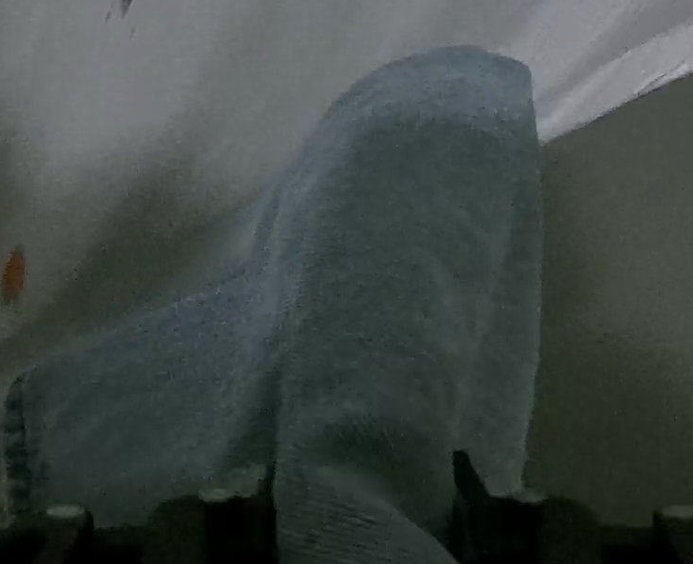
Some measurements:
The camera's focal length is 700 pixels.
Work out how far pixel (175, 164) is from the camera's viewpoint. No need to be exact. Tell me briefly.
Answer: Measured from the camera, pixel (175, 164) is 0.57 m away.
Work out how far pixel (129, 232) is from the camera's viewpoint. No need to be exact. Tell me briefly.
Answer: Measured from the camera, pixel (129, 232) is 0.60 m away.
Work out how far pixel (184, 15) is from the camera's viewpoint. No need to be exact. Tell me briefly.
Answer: Measured from the camera, pixel (184, 15) is 0.50 m away.
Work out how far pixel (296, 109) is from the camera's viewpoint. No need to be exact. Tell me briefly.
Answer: Measured from the camera, pixel (296, 109) is 0.56 m away.
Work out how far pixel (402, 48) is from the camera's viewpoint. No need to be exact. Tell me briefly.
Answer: Measured from the camera, pixel (402, 48) is 0.52 m away.
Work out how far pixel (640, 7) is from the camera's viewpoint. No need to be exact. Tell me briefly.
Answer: Measured from the camera, pixel (640, 7) is 0.48 m away.
